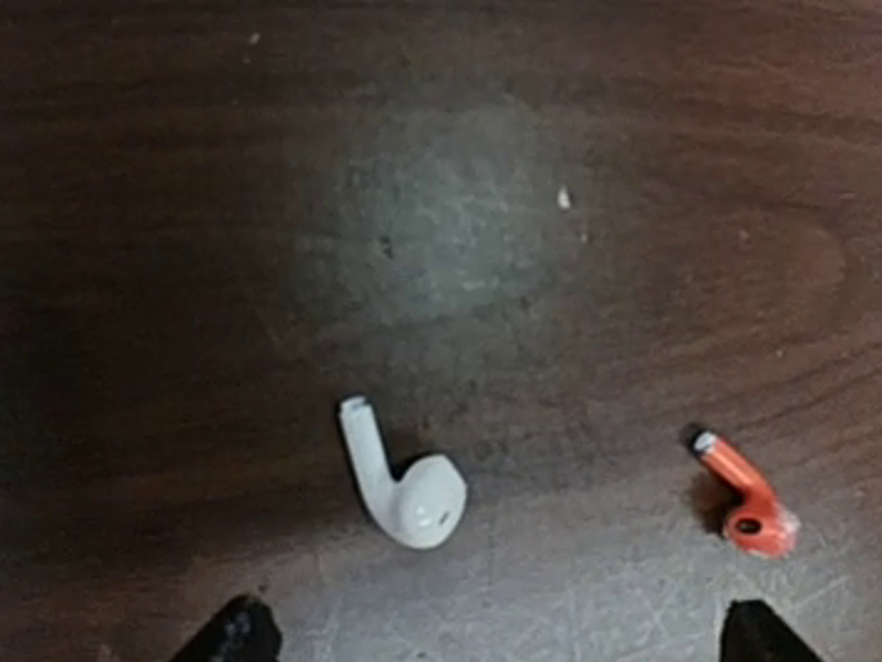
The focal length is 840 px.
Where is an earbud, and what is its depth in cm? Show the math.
Location: (414, 509)
Endpoints: (347, 446), (455, 525)
Size in pixels = sqrt((455 - 347)^2 + (525 - 446)^2) = 134 px
Real size: about 2.6 cm
Depth = focal length * real size / size in pixels = 840 * 2.6 / 134 = 16.3 cm
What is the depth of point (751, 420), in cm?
18.4
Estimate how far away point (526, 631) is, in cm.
16.3
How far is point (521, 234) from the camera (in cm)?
17.3
